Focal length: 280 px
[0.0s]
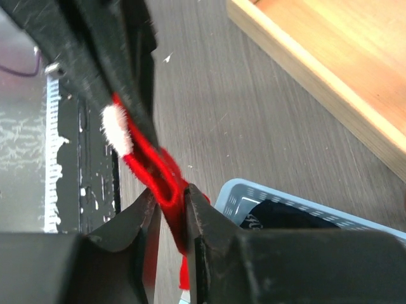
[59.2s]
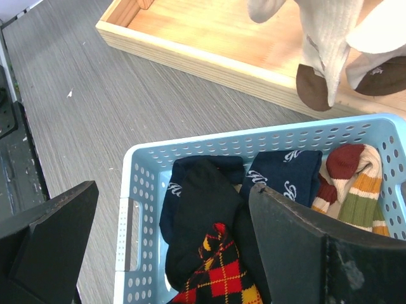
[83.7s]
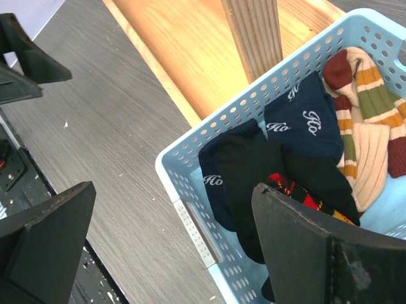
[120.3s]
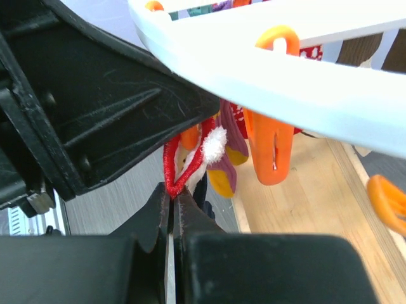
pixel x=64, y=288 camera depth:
28mm
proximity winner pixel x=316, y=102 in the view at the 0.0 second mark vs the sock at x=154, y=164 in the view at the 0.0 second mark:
the sock at x=154, y=164 in the view at the 0.0 second mark
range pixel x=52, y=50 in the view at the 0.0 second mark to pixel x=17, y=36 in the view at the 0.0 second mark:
560mm
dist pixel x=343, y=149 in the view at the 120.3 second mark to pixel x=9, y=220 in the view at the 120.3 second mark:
738mm
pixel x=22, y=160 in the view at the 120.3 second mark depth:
87mm
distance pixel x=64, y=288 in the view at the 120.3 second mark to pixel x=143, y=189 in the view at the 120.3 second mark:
589mm
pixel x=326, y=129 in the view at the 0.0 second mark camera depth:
390mm
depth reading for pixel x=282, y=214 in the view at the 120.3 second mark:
535mm
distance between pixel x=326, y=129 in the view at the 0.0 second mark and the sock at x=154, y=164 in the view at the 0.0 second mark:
325mm
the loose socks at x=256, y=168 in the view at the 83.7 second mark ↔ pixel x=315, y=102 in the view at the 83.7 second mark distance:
100mm
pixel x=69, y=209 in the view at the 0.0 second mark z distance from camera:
422mm
